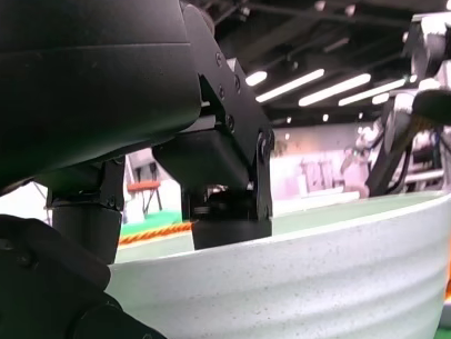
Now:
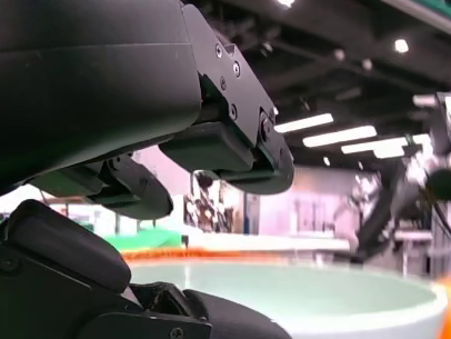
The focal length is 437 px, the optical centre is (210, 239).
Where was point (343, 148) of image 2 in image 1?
[340, 101]
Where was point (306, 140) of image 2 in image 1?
[300, 100]
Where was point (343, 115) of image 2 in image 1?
[334, 67]
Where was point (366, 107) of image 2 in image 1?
[356, 54]
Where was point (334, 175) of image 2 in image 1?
[336, 130]
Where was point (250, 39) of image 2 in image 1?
[227, 7]
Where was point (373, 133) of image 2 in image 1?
[368, 80]
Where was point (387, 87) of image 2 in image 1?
[374, 29]
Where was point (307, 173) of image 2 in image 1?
[307, 134]
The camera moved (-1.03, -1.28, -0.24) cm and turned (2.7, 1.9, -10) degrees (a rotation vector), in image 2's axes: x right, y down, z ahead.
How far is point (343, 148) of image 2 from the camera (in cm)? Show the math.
Match in image 1: (340, 101)
Lens distortion: small
Corrected for the turn = (340, 101) rotated by (-2.7, -1.9, 10) degrees = (343, 147)
Shift in y = 147 − 148 = -1 px, too small to triangulate
Depth ≈ 601.0 cm
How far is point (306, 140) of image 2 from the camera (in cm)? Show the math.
Match in image 1: (300, 100)
Lens distortion: small
Corrected for the turn = (300, 100) rotated by (-2.7, -1.9, 10) degrees = (304, 139)
Shift in x = 304 − 306 = -2 px, too small to triangulate
Depth ≈ 599.1 cm
